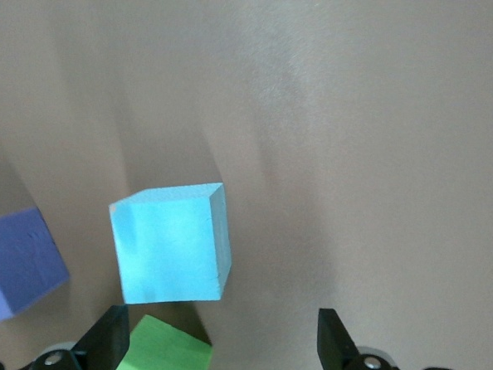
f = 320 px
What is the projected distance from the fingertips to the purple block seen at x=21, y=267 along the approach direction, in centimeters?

About 5 cm, forward only.

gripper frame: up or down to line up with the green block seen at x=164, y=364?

In the gripper's frame, pointing straight at the green block seen at x=164, y=364 requires the gripper to move down.

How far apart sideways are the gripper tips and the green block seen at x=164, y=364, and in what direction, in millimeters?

For the green block seen at x=164, y=364: 44 mm to the left.

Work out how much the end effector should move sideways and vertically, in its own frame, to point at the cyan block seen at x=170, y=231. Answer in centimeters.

To line the gripper up with the cyan block seen at x=170, y=231 in its own frame, it should move 3 cm to the left and 4 cm up.

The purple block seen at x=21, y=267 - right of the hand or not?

no

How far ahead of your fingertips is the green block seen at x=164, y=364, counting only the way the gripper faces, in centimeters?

Looks like 5 cm.

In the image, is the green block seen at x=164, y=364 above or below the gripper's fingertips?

The green block seen at x=164, y=364 appears below the gripper's fingertips in the image.

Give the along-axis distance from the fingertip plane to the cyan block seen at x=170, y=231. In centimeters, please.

2 cm or so.

